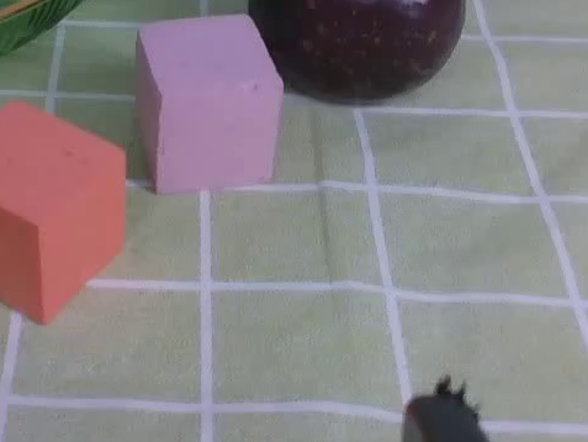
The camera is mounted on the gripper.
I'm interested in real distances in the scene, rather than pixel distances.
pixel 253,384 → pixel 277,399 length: 0.7 centimeters
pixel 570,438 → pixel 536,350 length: 2.6 centimeters
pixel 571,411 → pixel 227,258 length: 9.1 centimeters
